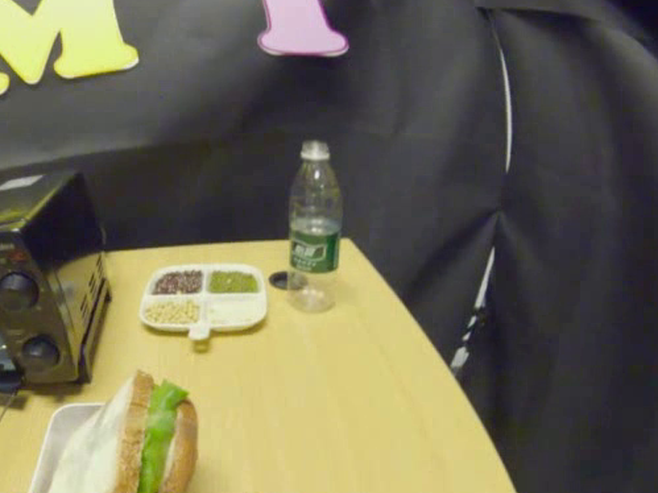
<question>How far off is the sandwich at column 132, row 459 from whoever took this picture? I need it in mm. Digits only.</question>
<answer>161</answer>
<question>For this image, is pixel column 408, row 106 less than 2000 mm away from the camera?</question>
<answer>Yes</answer>
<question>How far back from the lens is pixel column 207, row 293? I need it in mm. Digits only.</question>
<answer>534</answer>
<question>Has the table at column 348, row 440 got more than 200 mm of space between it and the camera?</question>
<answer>Yes</answer>
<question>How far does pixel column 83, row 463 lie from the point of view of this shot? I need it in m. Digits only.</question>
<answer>0.179</answer>
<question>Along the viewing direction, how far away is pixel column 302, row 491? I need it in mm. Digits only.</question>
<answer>280</answer>
